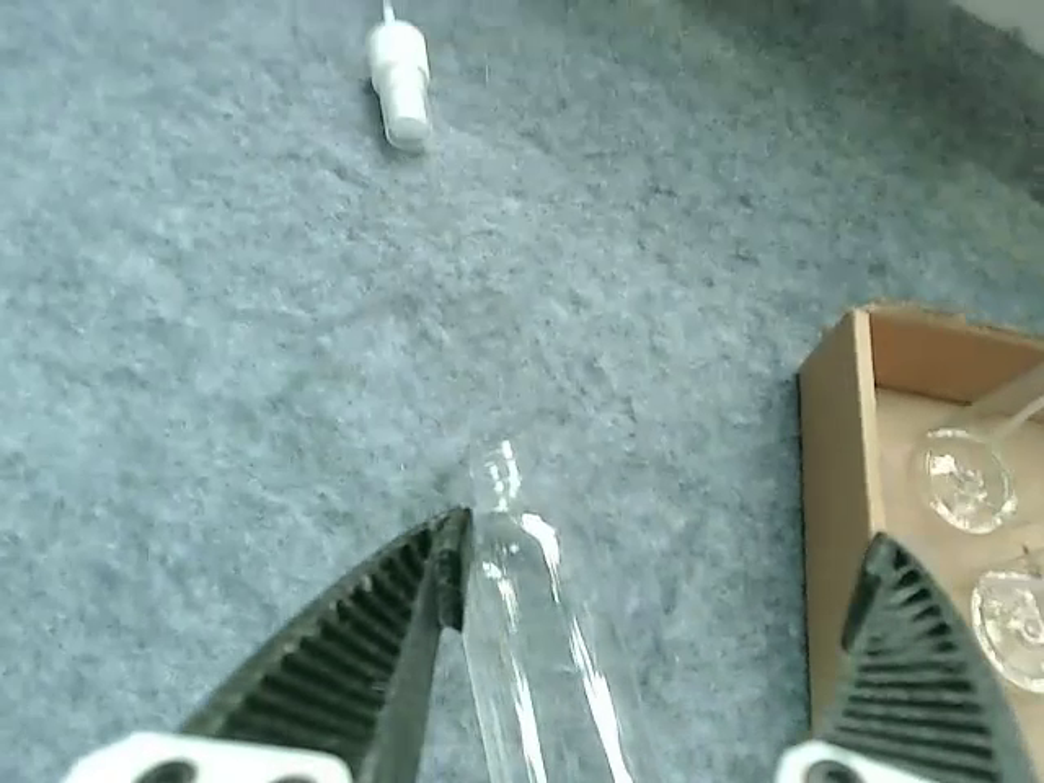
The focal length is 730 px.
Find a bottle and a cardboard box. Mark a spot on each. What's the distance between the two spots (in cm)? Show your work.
Bottle: pixel (548, 664), depth ≈ 21.4 cm
Cardboard box: pixel (898, 366), depth ≈ 25.7 cm
Difference in the image plane ≈ 15.1 cm
Depth difference = 25.7 - 21.4 = 4.3 cm
Total distance = √(difference in the image plane² + depth difference²) = √(15.1² + 4.3²) = 15.7 cm
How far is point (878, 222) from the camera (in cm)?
30.5
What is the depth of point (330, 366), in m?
0.240
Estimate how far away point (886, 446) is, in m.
0.260
